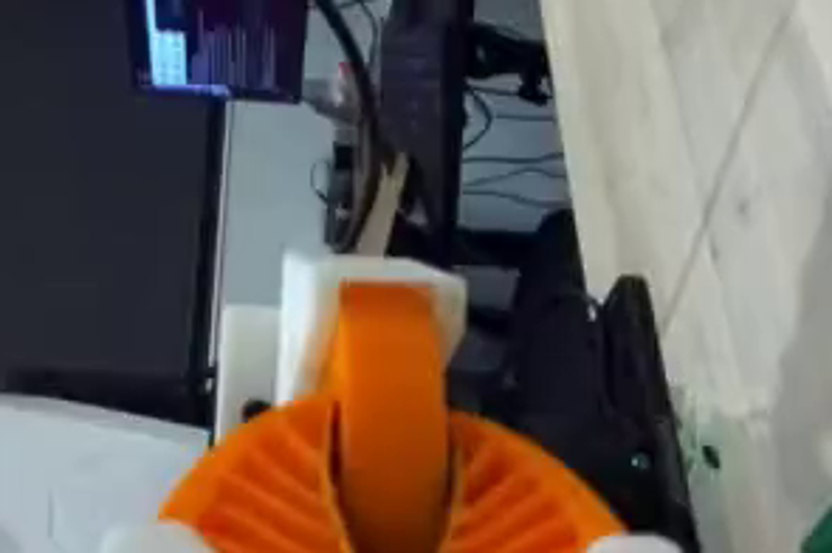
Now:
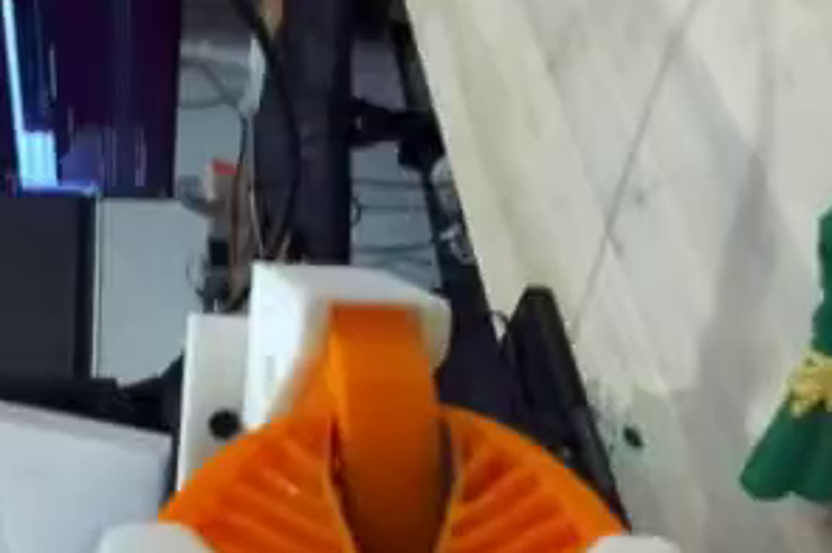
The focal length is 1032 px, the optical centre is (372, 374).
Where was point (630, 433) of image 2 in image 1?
[708, 451]
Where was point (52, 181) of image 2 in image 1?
[182, 82]
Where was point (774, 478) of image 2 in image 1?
out of view
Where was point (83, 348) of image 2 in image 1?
[206, 249]
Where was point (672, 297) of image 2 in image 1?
[764, 321]
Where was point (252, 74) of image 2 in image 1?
out of view
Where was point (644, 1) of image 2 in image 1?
out of view
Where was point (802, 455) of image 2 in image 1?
out of view
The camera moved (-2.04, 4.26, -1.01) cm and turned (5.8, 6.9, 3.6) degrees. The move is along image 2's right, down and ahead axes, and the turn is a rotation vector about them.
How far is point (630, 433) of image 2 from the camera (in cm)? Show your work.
Match in image 1: (708, 451)
Lens distortion: small
Corrected for the turn = (708, 451) rotated by (-5.8, -6.9, -3.6) degrees = (585, 536)
Parallax in y = 536 - 433 = 103 px
Pixels from centre = 536 - 374 = 162 px
Depth = (focal length · move down - pixels from centre · move ahead) / parallax = (1032 · 4.26 - 162 · (-1.01)) / 103 = (4396.32 - (-163.62)) / 103 = 4559.94 / 103 = 44.3 cm
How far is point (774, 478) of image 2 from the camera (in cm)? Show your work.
Match in image 1: out of view, so can't triangulate
Depth ≈ 30.4 cm
